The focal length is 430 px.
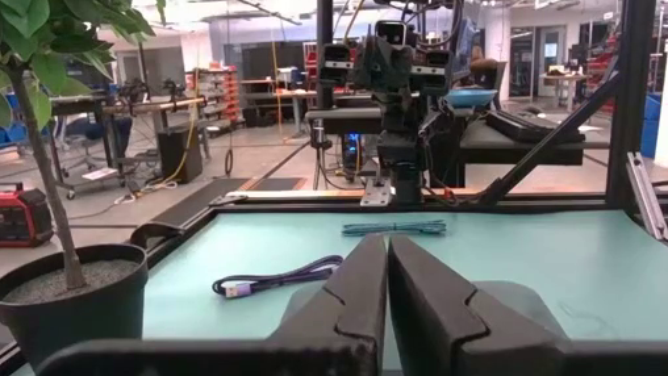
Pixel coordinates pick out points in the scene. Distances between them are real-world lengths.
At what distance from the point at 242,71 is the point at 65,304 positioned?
483.9 centimetres

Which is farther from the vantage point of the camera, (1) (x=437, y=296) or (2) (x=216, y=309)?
(2) (x=216, y=309)

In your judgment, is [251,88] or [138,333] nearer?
[138,333]

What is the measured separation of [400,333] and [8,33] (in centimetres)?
30.8

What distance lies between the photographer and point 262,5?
460.3 centimetres

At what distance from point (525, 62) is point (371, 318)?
4.98m

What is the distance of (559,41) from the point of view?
170.42 inches

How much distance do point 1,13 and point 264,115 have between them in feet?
16.08

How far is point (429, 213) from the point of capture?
815 millimetres

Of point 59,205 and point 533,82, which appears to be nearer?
point 59,205

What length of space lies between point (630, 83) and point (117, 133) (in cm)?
462.0

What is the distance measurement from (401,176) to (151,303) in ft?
1.49

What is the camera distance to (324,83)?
614mm

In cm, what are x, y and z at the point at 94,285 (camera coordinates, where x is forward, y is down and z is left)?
(41.9, 9.4, 23.2)

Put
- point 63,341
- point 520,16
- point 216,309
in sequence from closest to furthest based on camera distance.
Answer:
point 63,341 → point 216,309 → point 520,16

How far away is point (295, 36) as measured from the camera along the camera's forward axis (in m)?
4.75

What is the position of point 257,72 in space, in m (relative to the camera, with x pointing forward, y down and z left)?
(4.898, -1.326, 0.882)

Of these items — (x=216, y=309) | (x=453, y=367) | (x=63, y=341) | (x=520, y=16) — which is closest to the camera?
(x=453, y=367)

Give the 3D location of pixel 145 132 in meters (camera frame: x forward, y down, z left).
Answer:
(4.744, -0.620, 2.081)

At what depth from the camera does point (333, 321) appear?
0.06 m

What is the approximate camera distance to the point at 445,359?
0.06m

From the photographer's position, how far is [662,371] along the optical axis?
0.114ft

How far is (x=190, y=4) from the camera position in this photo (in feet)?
15.37
